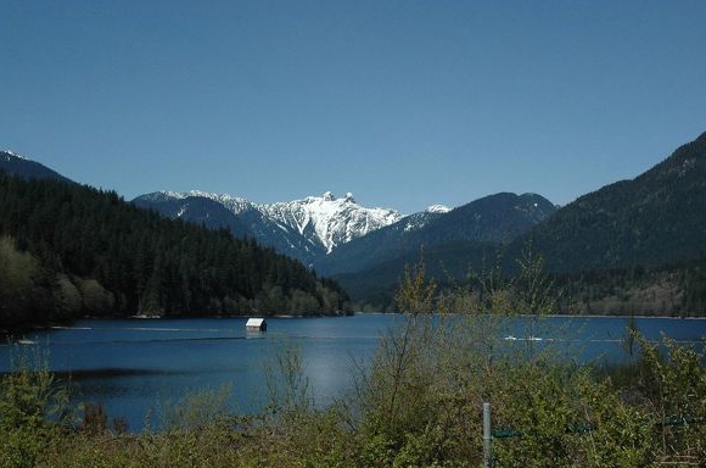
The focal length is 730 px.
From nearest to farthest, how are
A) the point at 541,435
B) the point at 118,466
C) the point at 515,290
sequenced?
the point at 541,435, the point at 118,466, the point at 515,290

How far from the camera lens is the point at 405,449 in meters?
7.01

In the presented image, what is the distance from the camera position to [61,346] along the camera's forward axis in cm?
6576

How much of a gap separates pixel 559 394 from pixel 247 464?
3.18 m

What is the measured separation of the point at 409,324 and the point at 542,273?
120 inches

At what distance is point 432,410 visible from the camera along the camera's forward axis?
8735 mm

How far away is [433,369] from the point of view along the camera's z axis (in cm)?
948

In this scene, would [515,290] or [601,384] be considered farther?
[515,290]

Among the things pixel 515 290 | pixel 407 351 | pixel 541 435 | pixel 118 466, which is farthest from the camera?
pixel 515 290

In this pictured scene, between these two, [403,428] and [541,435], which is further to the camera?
[403,428]

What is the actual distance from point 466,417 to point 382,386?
1.19 metres

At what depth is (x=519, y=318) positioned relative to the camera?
10307 millimetres

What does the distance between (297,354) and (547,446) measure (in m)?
5.49

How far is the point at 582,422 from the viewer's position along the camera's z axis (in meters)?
7.74

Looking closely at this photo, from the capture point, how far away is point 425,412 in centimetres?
880

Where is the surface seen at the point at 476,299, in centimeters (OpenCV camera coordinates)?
(179, 94, 1052)

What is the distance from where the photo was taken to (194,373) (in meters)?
47.7

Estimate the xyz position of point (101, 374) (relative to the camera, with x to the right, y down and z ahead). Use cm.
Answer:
(-1624, 909, 4687)

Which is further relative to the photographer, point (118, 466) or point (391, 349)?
point (391, 349)

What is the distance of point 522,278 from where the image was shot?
36.1 ft

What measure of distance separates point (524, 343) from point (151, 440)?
17.1 ft

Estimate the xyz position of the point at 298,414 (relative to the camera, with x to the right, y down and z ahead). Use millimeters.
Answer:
(-738, 2467, 9894)

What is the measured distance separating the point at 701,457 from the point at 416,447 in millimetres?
2687
